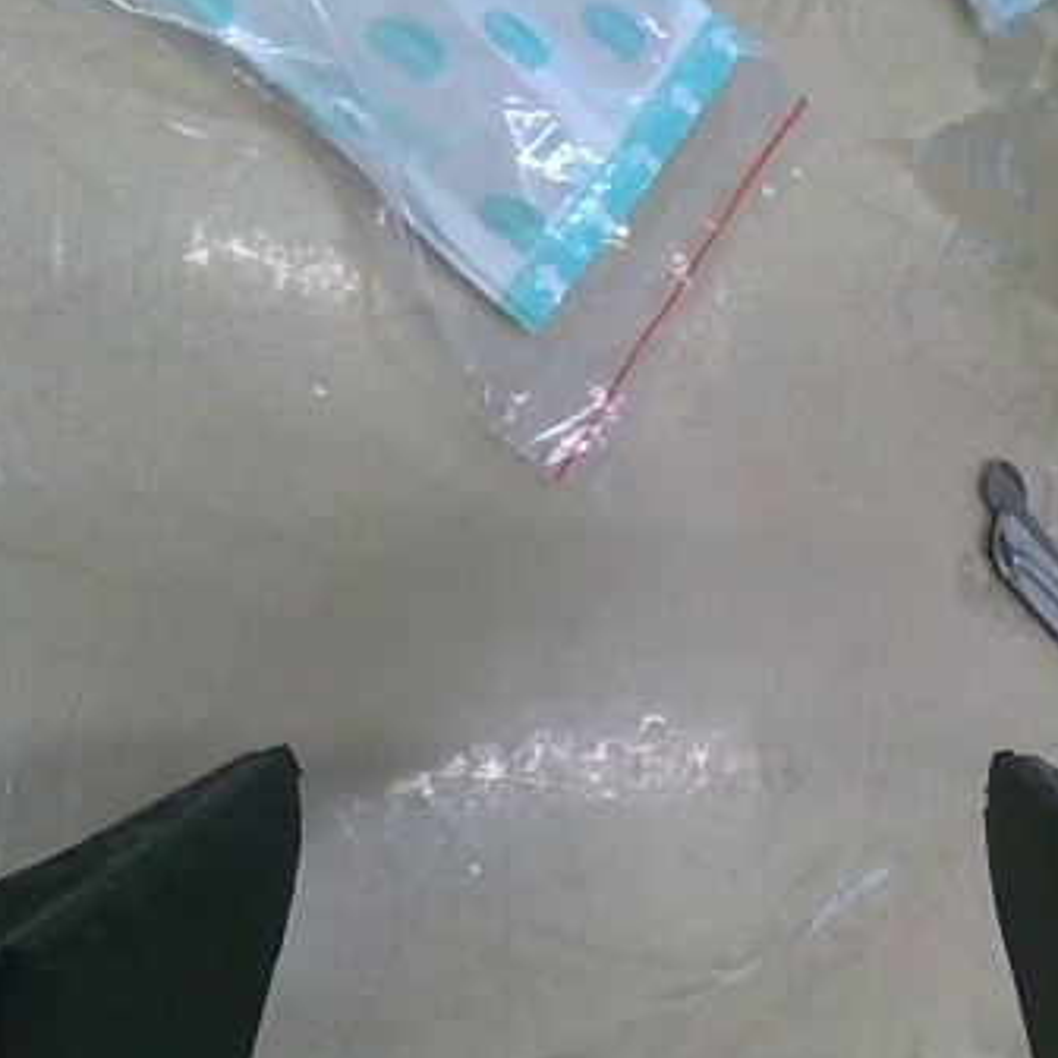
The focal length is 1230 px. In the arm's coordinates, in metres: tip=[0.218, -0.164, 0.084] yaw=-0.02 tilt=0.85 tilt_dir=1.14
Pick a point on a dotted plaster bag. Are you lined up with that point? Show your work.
Dotted plaster bag: pixel (436, 96)
Where the gripper would land if it went straight down: (481, 685)
Gap right in the image ≈ -0.010 m
Gap up in the image ≈ 0.096 m
Image right, in the arm's axes = (cos(yaw), sin(yaw)) = (cos(-0.02), sin(-0.02)) = (1.000, -0.020)
Image up, in the arm's axes = (-sin(yaw), cos(yaw)) = (0.020, 1.000)
Move = gap right × image right + gap up × image up = -0.010 × (1.000, -0.020) + 0.096 × (0.020, 1.000) = (-0.008, 0.096) m
Target = tip + move = (0.218, -0.164) + (-0.008, 0.096) = (0.210, -0.068) m
Length of the move = √((-0.008)² + 0.096²) = 0.096 m
Lined up (within 0.02 m)? 0.096 ≥ 0.02, so no
